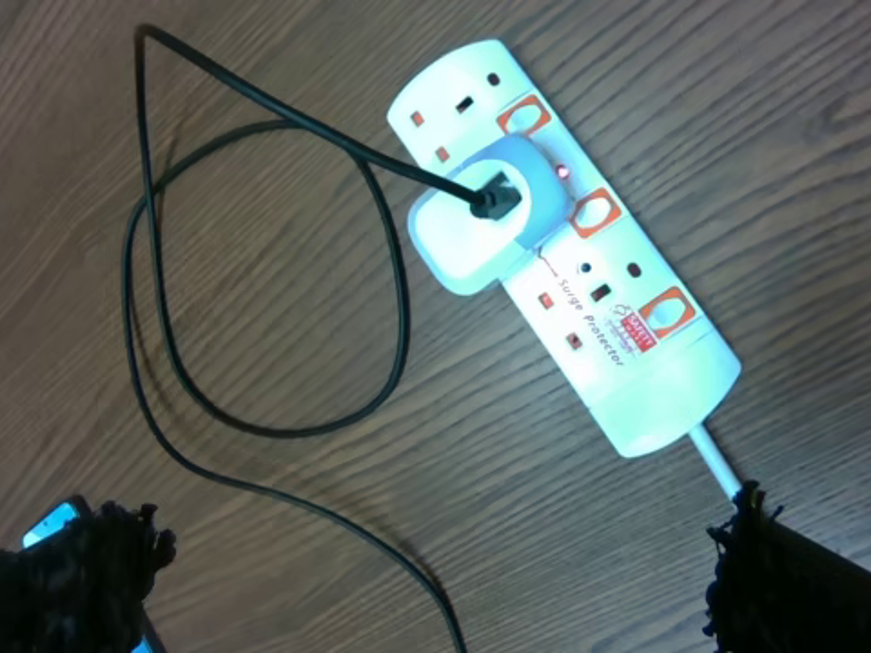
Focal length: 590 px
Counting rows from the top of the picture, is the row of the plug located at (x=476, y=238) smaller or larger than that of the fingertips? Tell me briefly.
The row number is smaller for the plug located at (x=476, y=238).
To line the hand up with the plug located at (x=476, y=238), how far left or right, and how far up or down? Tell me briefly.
Slide 1.3 centimetres right and 0.2 centimetres up.
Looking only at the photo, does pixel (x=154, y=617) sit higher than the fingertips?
No.
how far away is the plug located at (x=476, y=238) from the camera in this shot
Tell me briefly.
24.5 centimetres, roughly.
